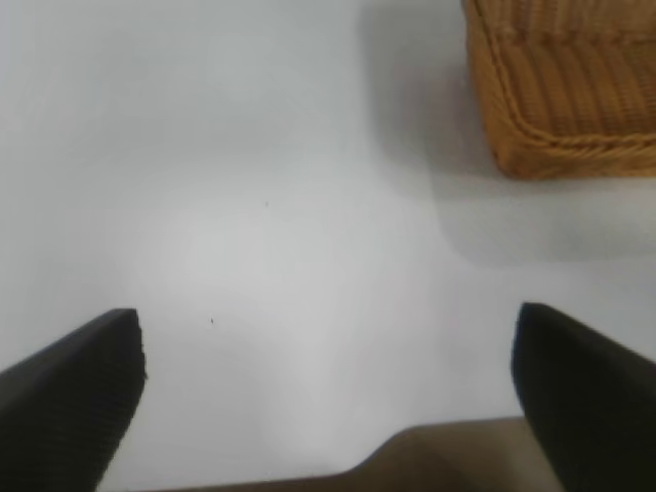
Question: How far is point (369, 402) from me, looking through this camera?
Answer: 34.1 centimetres

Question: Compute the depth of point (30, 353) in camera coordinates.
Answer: 34.3 centimetres

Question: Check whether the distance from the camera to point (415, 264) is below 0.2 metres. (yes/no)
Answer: no

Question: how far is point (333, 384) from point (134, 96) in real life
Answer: 27.6 centimetres

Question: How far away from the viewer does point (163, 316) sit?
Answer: 35.7 centimetres

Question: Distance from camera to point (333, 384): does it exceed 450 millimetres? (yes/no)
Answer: no

